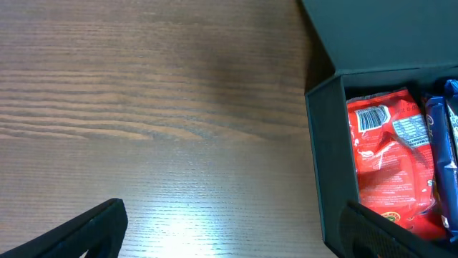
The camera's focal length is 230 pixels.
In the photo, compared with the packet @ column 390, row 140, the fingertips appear lower.
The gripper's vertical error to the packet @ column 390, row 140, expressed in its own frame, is 35 millimeters down.
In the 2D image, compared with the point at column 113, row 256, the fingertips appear higher.
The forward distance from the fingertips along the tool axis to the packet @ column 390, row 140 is 125 millimeters.
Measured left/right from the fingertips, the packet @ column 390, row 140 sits 154 millimeters to the right.
